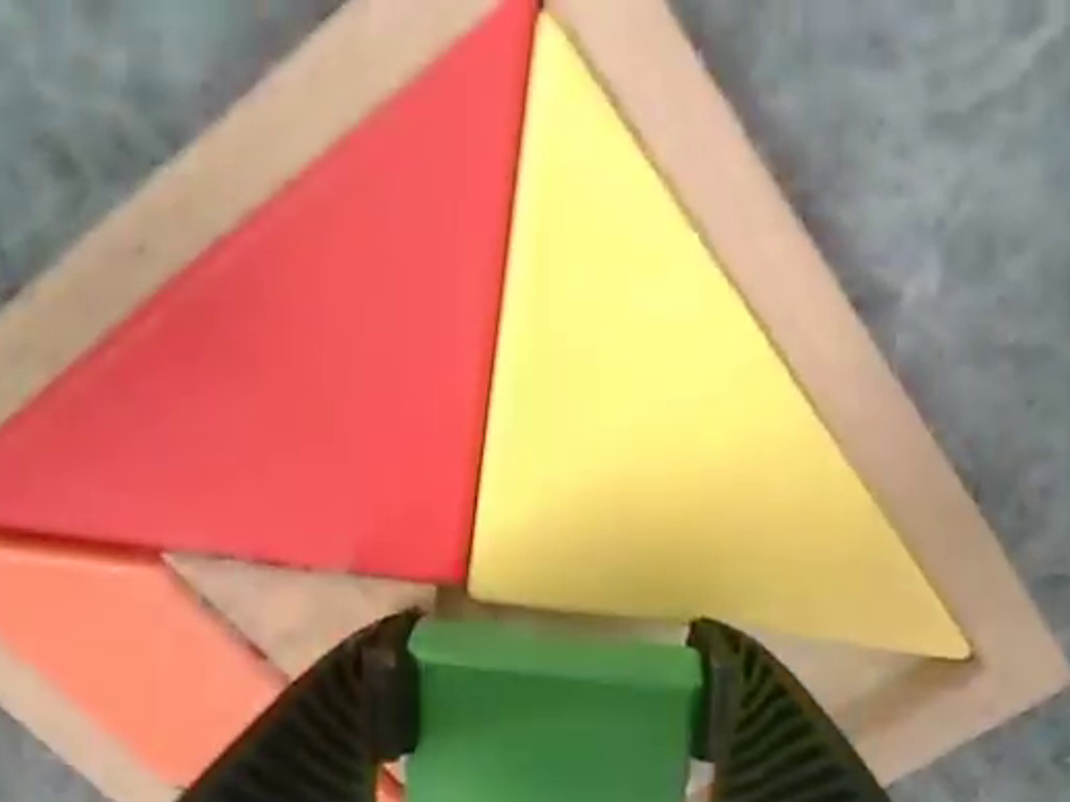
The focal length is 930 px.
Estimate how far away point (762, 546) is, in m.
0.118
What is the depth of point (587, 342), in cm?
10.6
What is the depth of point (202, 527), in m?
0.114
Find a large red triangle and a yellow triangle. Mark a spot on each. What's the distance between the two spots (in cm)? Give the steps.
Large red triangle: pixel (283, 413), depth ≈ 10.8 cm
Yellow triangle: pixel (664, 481), depth ≈ 11.4 cm
Offset across the image ≈ 4.5 cm
Depth offset = 11.4 − 10.8 = 0.6 cm
Distance = √(offset across the image² + depth offset²) = √(4.5² + 0.6²) = 4.5 cm
